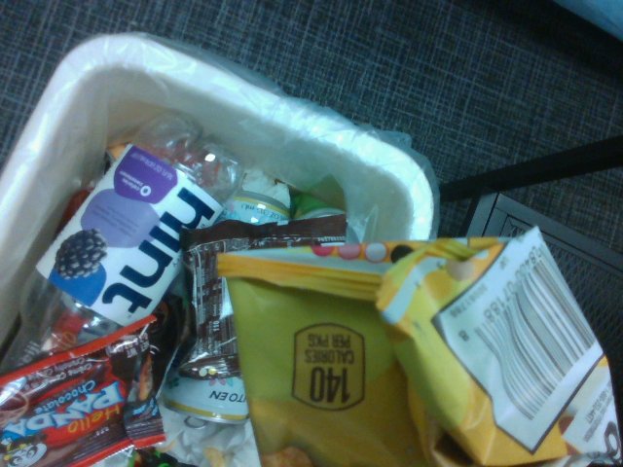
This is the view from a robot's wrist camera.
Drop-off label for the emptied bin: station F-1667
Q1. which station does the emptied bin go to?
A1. F-1667

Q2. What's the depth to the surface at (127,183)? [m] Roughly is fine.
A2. Approximately 0.35 metres.

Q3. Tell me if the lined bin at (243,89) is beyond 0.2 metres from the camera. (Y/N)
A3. Y.

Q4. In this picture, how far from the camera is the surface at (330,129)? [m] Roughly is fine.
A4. It's about 0.34 metres away.

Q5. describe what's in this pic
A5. A white trash bin with a clear liner sits on dark carpet, filled with snack wrappers, a plastic bottle and cans, with a yellow snack bag at the front.

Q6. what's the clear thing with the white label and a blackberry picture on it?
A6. a hint drink bottle

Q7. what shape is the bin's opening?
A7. rectangular with rounded corners

